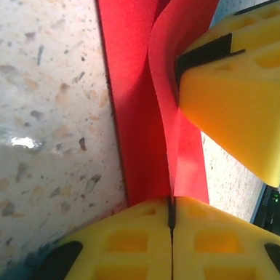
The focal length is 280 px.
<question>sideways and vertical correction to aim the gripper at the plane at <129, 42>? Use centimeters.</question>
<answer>left 1.2 / up 5.4</answer>
